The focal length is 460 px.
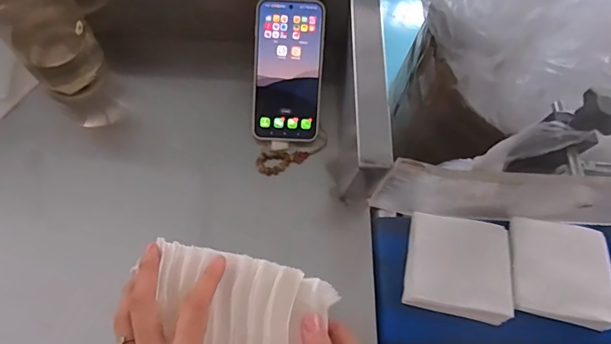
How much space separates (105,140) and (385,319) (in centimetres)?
36.5

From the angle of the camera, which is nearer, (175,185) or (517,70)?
(175,185)

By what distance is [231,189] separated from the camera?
0.512 metres

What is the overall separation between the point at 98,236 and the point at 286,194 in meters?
0.211

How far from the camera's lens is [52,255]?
1.565 feet

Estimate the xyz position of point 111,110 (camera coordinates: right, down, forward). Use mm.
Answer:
(-230, -72, 530)

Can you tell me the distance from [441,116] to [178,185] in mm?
616

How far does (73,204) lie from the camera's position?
1.604ft

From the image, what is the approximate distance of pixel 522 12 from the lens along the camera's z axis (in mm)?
801

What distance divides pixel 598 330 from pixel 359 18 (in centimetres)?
39.2

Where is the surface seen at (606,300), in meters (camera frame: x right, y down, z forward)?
(0.293, 0.125, 0.472)

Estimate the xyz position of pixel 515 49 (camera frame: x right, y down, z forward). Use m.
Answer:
(0.365, -0.215, 0.819)

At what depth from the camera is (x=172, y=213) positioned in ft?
1.644

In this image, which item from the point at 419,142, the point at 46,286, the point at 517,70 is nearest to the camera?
the point at 46,286

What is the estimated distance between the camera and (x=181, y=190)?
512 millimetres

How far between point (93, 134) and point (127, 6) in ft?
0.636

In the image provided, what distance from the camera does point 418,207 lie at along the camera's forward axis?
0.502 meters

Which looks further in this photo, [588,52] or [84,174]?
[588,52]

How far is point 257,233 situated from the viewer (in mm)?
492

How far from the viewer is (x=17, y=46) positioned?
1.556 ft

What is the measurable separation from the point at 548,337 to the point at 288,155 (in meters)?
0.322

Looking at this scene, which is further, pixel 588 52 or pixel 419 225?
pixel 588 52

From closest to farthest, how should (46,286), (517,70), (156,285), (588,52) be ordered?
(156,285) < (46,286) < (588,52) < (517,70)
